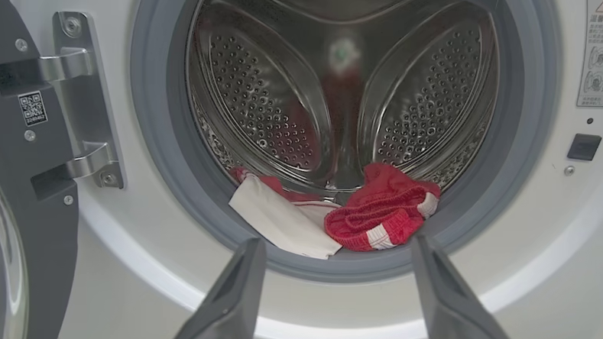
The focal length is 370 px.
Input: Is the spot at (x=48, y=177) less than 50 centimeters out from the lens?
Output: Yes.
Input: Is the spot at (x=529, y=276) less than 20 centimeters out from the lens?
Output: No.
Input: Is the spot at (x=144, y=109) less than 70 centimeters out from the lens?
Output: Yes.
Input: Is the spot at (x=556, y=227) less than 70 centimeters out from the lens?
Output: Yes.
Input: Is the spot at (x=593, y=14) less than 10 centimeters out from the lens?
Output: No.
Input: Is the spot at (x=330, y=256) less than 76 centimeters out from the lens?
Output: Yes.
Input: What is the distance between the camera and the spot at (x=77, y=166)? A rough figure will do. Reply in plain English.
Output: Somewhere near 30 centimeters.
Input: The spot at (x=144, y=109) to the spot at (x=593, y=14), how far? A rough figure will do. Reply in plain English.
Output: My estimate is 35 centimeters.
